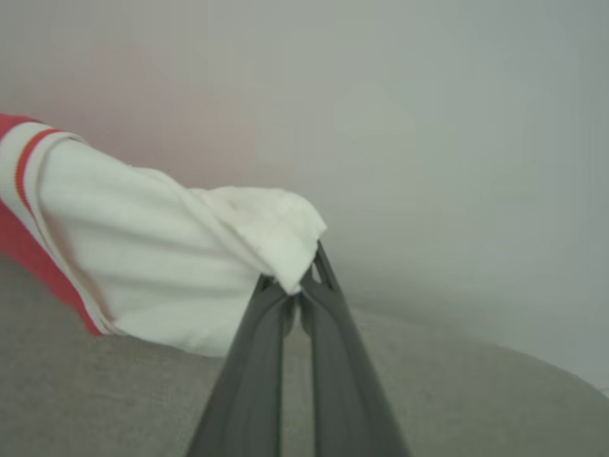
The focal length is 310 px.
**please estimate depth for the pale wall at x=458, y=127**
0.286 m.

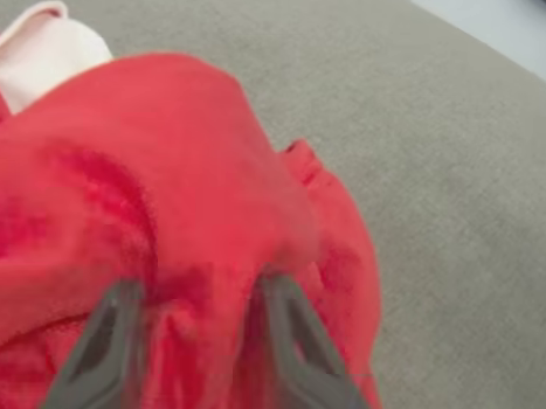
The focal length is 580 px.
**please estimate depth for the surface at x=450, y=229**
0.265 m.

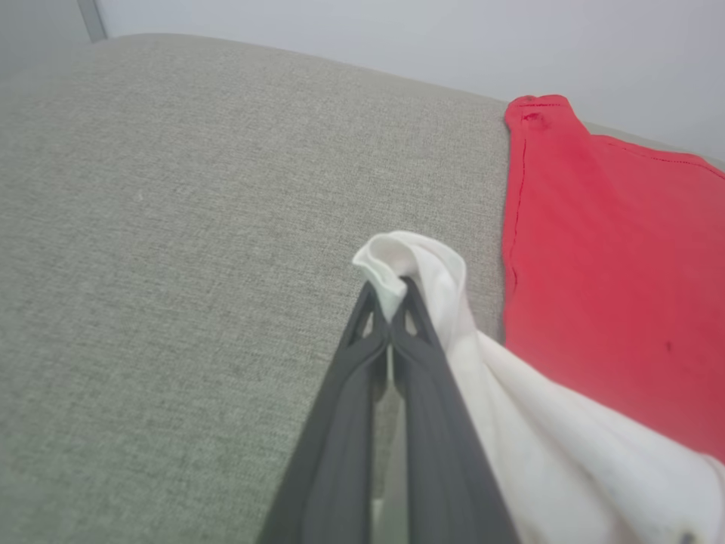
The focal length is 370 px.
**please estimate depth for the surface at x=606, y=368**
0.149 m.

